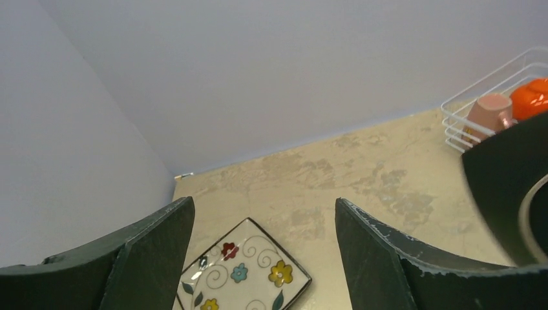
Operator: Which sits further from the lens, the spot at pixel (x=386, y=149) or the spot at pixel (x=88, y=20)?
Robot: My answer is the spot at pixel (x=386, y=149).
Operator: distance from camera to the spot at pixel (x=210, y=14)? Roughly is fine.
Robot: It's 22 inches away.
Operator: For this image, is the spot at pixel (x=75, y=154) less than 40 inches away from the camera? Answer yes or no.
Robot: yes
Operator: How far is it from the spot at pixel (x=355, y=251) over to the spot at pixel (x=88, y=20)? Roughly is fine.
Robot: 27 inches
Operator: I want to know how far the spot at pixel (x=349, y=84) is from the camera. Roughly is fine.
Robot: That's 27 inches.
